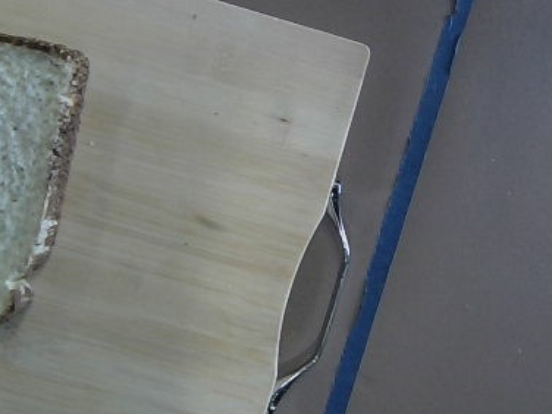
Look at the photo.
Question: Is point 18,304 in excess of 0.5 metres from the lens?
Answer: no

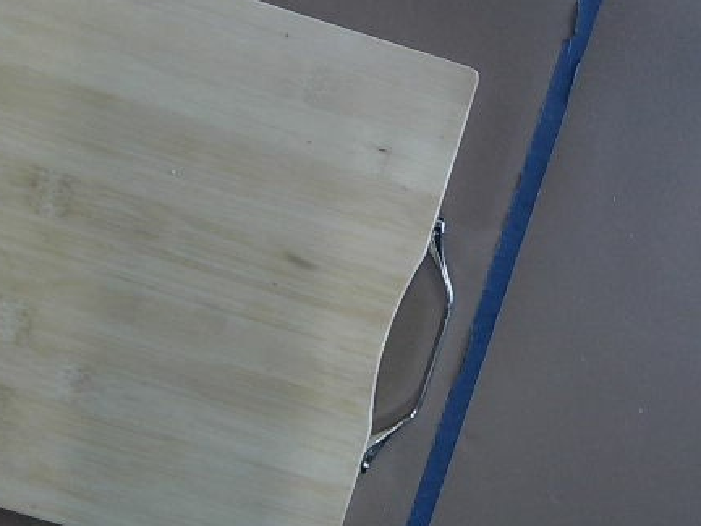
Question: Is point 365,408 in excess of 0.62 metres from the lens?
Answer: no

